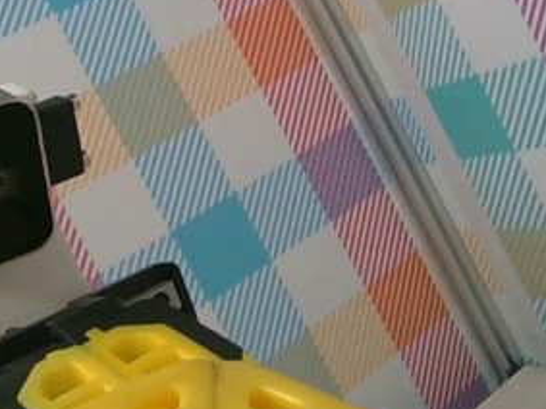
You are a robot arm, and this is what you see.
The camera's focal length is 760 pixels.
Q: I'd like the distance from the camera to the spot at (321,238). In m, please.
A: ~0.892m.
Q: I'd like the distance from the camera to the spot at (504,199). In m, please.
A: ~0.842m.
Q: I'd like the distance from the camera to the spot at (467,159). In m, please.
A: ~0.851m.
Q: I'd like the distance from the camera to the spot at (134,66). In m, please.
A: ~0.804m.
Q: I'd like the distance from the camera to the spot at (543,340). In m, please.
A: ~0.914m.
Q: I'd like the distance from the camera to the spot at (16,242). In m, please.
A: ~0.189m.
